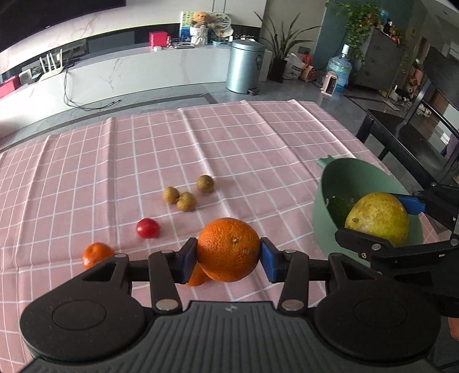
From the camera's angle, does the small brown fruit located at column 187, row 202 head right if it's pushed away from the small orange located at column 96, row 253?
yes

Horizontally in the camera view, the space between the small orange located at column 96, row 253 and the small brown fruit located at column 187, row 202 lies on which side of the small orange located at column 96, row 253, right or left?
right

